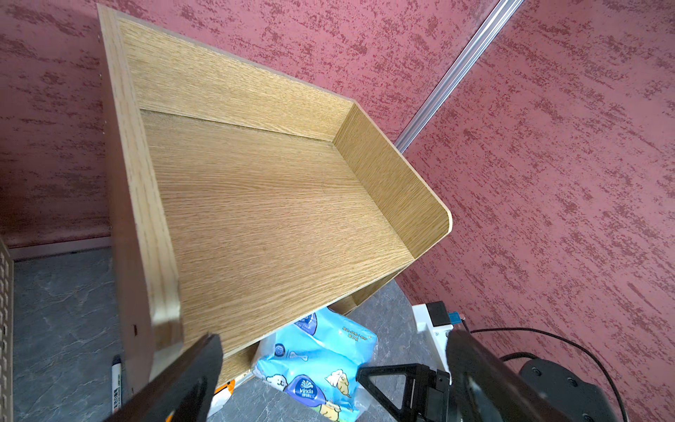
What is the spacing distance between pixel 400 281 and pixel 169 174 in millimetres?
810

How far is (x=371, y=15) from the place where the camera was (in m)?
0.415

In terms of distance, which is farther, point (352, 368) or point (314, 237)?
point (352, 368)

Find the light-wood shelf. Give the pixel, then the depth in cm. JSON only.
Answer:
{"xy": [256, 204], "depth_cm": 25.1}

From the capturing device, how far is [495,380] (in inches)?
2.71

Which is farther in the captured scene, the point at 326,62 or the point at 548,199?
the point at 548,199

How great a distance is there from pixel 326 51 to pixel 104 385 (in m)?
0.591

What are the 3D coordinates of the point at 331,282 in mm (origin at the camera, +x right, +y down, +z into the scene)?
(-4, 69, 239)

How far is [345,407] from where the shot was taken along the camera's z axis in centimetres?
28.5

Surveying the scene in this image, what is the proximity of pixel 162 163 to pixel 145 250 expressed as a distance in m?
0.161

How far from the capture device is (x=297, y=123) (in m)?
0.371

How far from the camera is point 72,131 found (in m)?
0.315

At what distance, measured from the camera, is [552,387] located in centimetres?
21.4

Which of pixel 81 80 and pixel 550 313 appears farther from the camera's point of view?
pixel 550 313

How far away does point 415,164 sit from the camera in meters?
0.791

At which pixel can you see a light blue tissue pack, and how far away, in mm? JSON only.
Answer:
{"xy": [314, 369], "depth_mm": 282}

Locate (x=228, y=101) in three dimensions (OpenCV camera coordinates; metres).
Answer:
(-0.131, -0.124, 0.291)

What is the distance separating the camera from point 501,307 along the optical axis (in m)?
0.650

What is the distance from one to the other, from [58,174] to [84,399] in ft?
0.974
